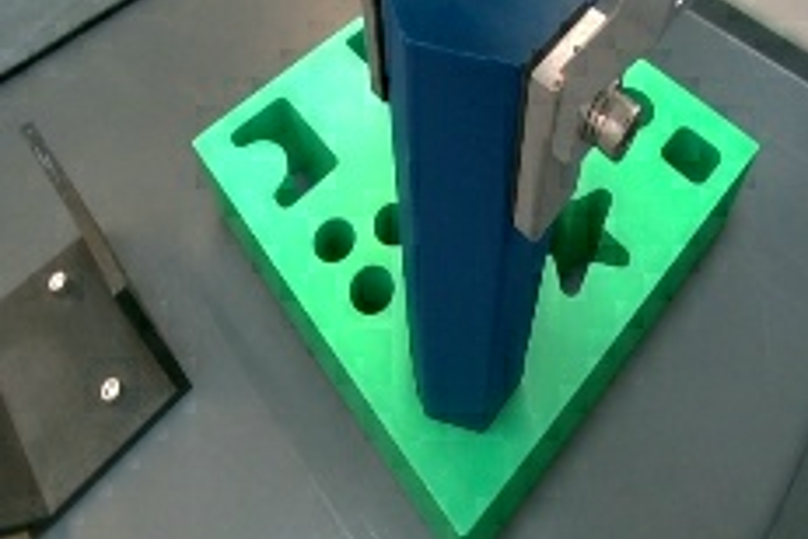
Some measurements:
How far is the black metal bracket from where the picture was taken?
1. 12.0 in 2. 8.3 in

1

